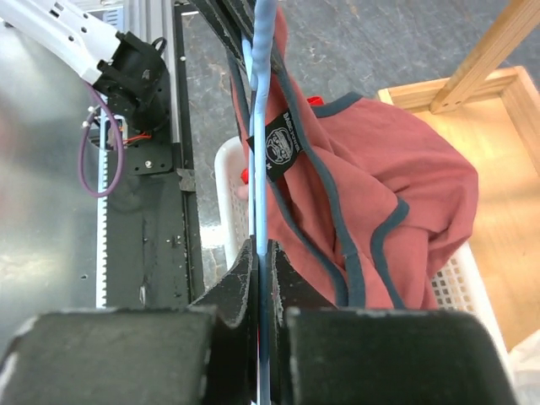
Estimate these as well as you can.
How far is pixel (229, 99) from where the picture was taken, in cm? Answer in JSON.

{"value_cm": 55.6}

In this picture, how far from the camera is pixel (387, 66), in cm? Answer in JSON.

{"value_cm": 57.5}

Camera-to-pixel (109, 157) range, in cm? Answer in JSON.

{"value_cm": 51.9}

Taking pixel (236, 45) as the reference, how far behind it is pixel (370, 251) in depth, in cm? Answer in JSON.

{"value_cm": 17.7}

How far off is pixel (348, 174) from whoever took this picture, in cm? Answer in JSON.

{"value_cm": 33.1}

Distance from pixel (236, 45) to pixel (78, 24), in cm? Answer in JSON.

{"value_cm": 32.2}

Looking at this photo, what's the depth of pixel (78, 24), in cm? Answer in JSON.

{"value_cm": 37.0}

